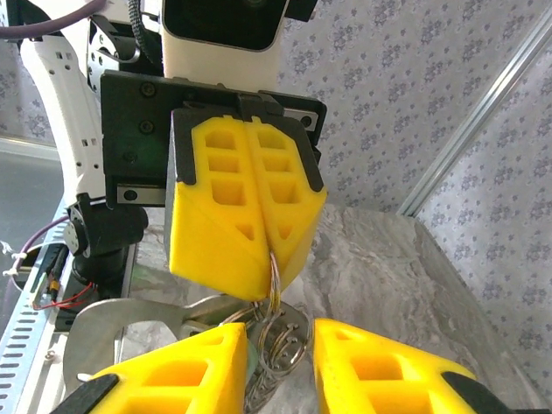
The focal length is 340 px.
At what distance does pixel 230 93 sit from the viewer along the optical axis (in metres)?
0.142

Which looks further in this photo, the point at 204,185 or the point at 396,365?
the point at 204,185

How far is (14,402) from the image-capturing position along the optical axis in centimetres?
35.7

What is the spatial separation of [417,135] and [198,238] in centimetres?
85.6

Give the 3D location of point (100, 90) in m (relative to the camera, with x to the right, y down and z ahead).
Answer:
(-0.066, -0.044, 0.127)

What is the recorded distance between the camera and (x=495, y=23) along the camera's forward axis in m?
0.696

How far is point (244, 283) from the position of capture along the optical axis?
0.326 feet

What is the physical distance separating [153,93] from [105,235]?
1.070 feet

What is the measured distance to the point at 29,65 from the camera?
1.288ft

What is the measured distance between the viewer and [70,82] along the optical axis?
15.56 inches

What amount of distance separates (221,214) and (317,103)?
0.313 feet

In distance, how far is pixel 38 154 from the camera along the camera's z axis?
2.109 ft

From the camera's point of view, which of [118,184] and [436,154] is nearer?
[118,184]

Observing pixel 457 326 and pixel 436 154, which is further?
pixel 436 154

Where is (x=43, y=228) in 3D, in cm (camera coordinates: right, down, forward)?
(-34.5, 3.2, 50.2)

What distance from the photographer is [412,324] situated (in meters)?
0.637

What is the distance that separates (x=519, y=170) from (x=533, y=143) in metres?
0.061
